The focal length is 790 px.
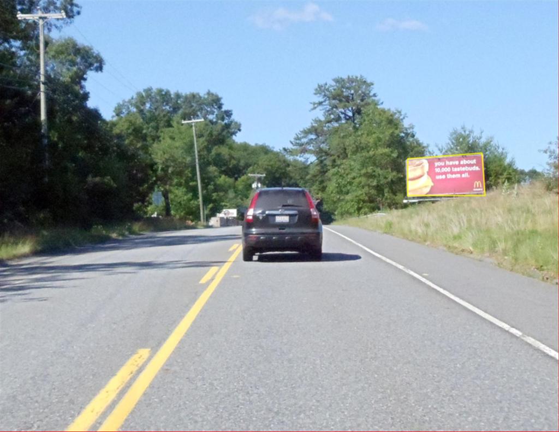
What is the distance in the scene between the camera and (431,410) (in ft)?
20.4

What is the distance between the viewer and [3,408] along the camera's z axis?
6.51m

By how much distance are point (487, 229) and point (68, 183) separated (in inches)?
823

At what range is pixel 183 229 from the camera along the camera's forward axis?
2258 inches

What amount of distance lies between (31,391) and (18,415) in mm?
705

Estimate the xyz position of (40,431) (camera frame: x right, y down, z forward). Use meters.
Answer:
(-1.77, 1.59, 5.86)

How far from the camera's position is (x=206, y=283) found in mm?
14078

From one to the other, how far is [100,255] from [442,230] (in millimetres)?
11082

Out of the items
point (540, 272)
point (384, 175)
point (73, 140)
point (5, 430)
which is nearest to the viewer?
point (5, 430)

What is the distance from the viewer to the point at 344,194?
72.5m

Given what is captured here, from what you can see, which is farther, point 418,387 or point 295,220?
point 295,220

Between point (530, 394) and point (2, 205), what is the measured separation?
28.9 m

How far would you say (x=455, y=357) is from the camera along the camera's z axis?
7965mm

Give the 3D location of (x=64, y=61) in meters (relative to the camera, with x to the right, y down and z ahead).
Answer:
(-16.51, -11.87, 60.72)

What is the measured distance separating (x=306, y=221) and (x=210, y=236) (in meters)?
16.0

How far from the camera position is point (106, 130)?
50031 mm

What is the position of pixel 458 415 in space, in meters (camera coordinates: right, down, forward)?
(1.38, 1.54, 6.10)

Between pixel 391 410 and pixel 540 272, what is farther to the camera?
pixel 540 272

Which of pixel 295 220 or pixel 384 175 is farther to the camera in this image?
pixel 384 175

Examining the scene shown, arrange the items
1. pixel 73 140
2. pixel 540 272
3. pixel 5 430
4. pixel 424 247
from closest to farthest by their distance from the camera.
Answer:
pixel 5 430
pixel 540 272
pixel 424 247
pixel 73 140

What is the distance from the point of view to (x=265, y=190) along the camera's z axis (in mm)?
18266

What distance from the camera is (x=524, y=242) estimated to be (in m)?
17.5

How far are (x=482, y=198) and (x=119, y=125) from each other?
30.2 m
